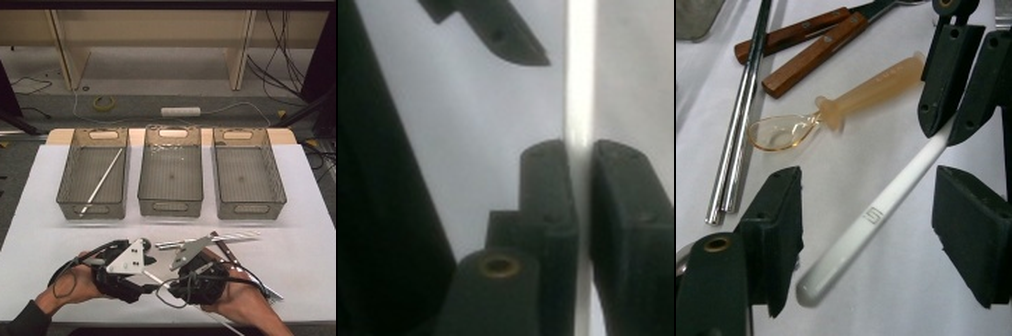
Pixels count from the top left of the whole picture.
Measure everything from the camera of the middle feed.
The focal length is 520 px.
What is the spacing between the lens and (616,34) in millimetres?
181

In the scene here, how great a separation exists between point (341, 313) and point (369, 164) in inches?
2.71

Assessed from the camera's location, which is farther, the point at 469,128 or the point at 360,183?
the point at 360,183

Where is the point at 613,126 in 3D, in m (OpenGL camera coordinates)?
(0.037, 0.014, -0.173)

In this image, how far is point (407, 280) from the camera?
0.764ft

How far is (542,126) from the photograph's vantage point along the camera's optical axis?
0.18m

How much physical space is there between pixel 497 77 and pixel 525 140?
0.03m

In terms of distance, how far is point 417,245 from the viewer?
239mm

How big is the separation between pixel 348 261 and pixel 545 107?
0.373 ft

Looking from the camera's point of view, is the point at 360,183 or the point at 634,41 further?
the point at 360,183

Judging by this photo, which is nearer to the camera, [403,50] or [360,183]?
[403,50]

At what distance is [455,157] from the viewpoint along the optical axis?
0.593ft

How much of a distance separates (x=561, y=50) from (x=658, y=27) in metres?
0.04

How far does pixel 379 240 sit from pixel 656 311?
182mm

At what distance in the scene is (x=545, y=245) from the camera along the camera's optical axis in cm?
7.1

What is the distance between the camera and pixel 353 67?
0.26 meters

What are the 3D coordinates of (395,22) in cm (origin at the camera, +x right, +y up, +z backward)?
(-4.2, 5.6, -19.7)

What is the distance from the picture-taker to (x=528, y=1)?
0.19m

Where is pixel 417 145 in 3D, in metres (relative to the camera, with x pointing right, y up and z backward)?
(-0.031, 0.008, -0.184)

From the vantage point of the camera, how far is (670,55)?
17.6 centimetres
